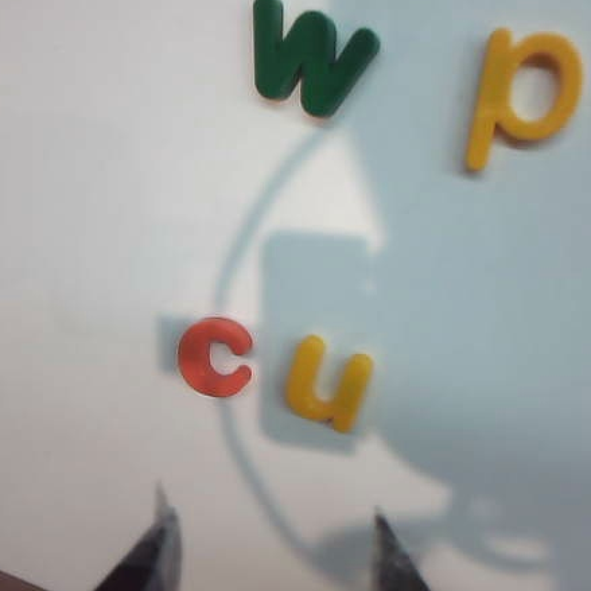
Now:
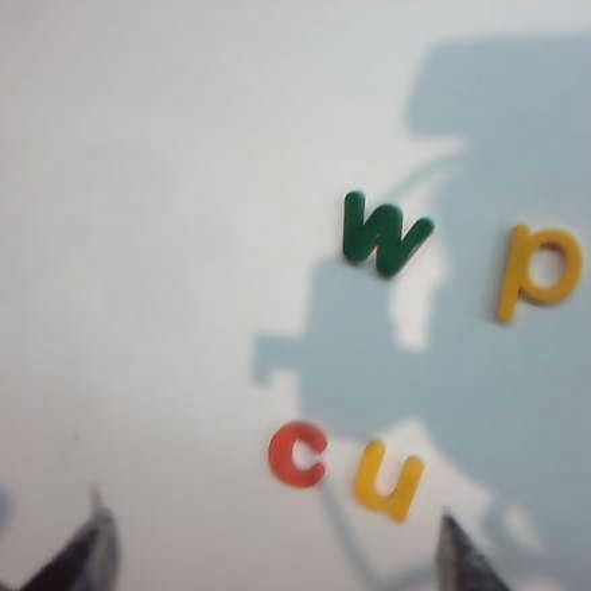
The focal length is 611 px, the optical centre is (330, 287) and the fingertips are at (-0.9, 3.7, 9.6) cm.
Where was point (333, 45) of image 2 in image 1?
out of view
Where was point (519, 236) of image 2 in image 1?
[497, 48]
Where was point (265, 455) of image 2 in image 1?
[175, 359]
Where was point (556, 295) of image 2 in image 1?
[547, 131]
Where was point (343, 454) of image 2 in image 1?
[273, 350]
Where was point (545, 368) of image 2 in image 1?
[531, 232]
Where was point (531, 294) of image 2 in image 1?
[512, 131]
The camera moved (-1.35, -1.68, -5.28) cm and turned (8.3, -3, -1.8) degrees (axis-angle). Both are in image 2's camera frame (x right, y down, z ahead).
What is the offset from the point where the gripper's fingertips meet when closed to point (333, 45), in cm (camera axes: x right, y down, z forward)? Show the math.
Same point in image 1: out of view, so can't triangulate
Depth ≈ 21.6 cm
Right of the camera = (x - centre x) · depth / focal length = (333 - 330) · 21.6 / 611 = 0.1 cm
Down from the camera = (y - centre y) · depth / focal length = (45 - 287) · 21.6 / 611 = -8.6 cm
From the fingertips = (right, down, depth) - fingertips = (0.1, -8.6, 21.6) - (-0.9, 3.7, 9.6) = (1.0, -12.3, 12.0) cm
Is that point where the fingertips would close? no
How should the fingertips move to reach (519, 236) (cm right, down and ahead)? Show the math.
Same point in image 1: (497, 48)
Lens distortion: small
Corrected for the turn = (497, 48) rotated by (-8.3, 3, 1.8) degrees = (530, 148)
Shift in y = 148 - 236 = -88 px
Pixels from centre = 148 - 287 = -139 px
Depth = (focal length · move down - pixels from centre · move ahead) / shift = (611 · (-1.68) - (-139) · (-5.28)) / (-88) = (-1026.48 - 733.92) / (-88) = -1760.4 / (-88) = 20.0 cm
Right of the camera = (x - centre x) · depth / focal length = (519 - 330) · 20.0 / 611 = 6.2 cm
Down from the camera = (y - centre y) · depth / focal length = (236 - 287) · 20.0 / 611 = -1.7 cm
From the fingertips = (right, down, depth) - fingertips = (6.2, -1.7, 20.0) - (-0.9, 3.7, 9.6) = (7.1, -5.4, 10.4) cm
Is that point where the fingertips would close? no
